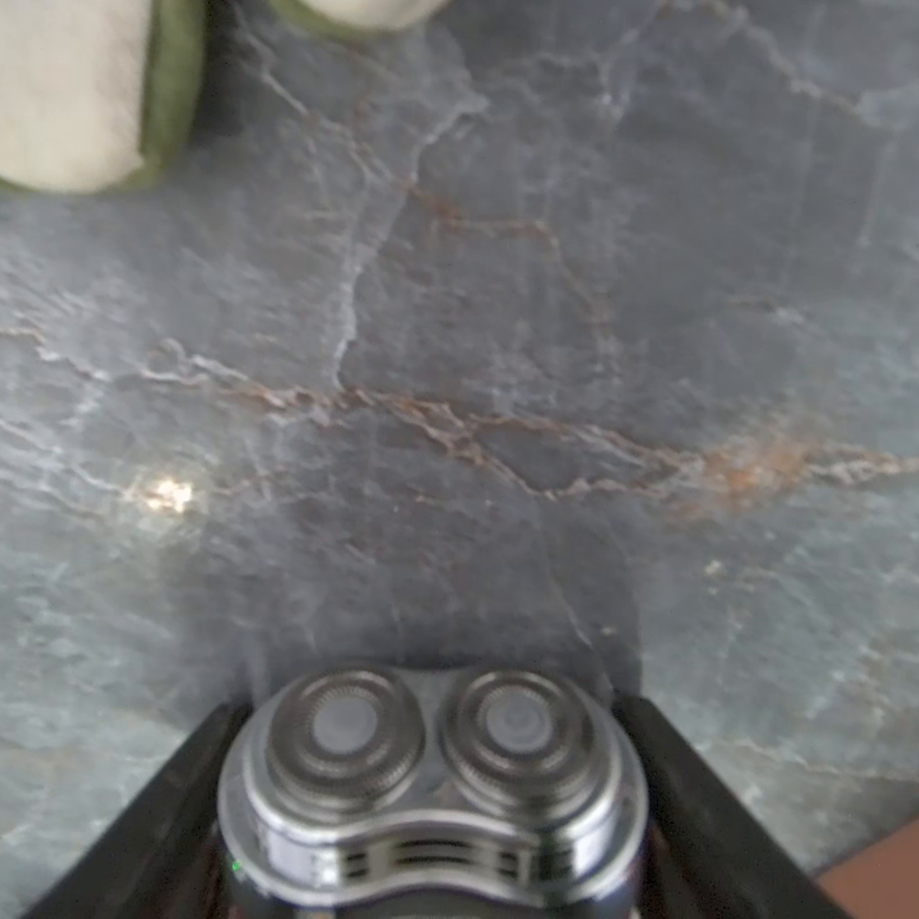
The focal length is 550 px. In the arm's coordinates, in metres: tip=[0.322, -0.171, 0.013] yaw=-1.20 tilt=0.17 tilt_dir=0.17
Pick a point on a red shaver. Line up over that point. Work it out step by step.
Red shaver: at (431, 786)
Going straight down, the gripper lands at: (419, 728)
Error right in the image ≈ 0.001 m
Error up in the image ≈ 0.014 m (as if seen from straight overhead; perspective puts the point's pixel below the landing spot)
Image right, in the arm's axes = (cos(yaw), sin(yaw)) = (cos(-1.20), sin(-1.20)) = (0.362, -0.932)
Image up, in the arm's axes = (-sin(yaw), cos(yaw)) = (0.932, 0.362)
Move = error right × image right + error up × image up = 0.001 × (0.362, -0.932) + 0.014 × (0.932, 0.362) = (0.013, 0.004) m
New position = tip + move = (0.322, -0.171) + (0.013, 0.004) = (0.335, -0.167) m
Distance to move = √(0.013² + 0.004²) = 0.014 m
Already lined up (within 0.02 m)? 0.014 < 0.02, so yes
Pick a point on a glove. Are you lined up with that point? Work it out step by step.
Glove: at (50, 61)
Going straight down, the gripper lands at: (419, 728)
Error right in the image ≈ -0.036 m
Error up in the image ≈ 0.092 m
Image right, in the arm's axes = (cos(yaw), sin(yaw)) = (cos(-1.20), sin(-1.20)) = (0.362, -0.932)
Image up, in the arm's axes = (-sin(yaw), cos(yaw)) = (0.932, 0.362)
Move = error right × image right + error up × image up = -0.036 × (0.362, -0.932) + 0.092 × (0.932, 0.362) = (0.073, 0.067) m
New position = tip + move = (0.322, -0.171) + (0.073, 0.067) = (0.395, -0.104) m
Distance to move = √(0.073² + 0.067²) = 0.099 m
Lined up (within 0.02 m)? 0.099 ≥ 0.02, so no
